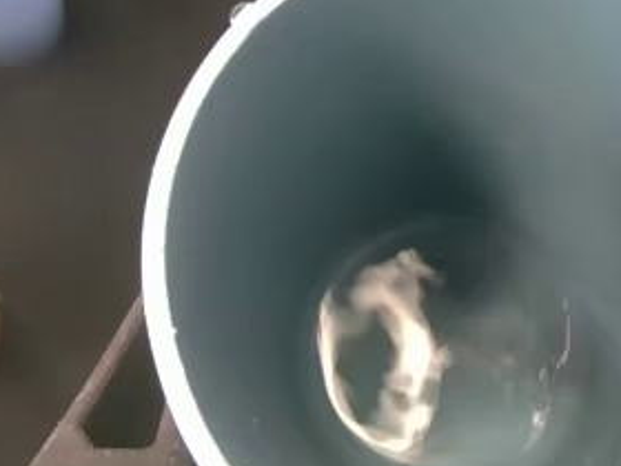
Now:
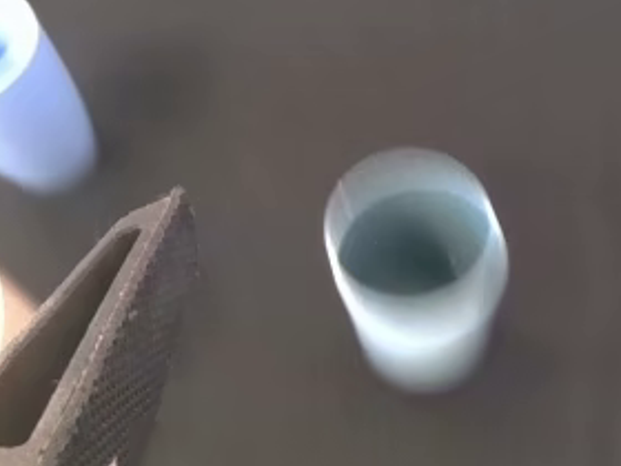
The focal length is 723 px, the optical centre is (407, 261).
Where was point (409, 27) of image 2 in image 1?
out of view
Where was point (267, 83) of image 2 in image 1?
out of view
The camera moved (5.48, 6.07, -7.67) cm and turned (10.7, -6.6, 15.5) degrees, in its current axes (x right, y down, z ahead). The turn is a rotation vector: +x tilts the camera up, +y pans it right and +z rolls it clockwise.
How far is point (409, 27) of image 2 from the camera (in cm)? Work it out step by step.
Match in image 1: out of view, so can't triangulate
Depth by eye ~ 48.2 cm
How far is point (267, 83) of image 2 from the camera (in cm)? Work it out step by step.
Match in image 1: out of view, so can't triangulate
Depth by eye ~ 46.7 cm
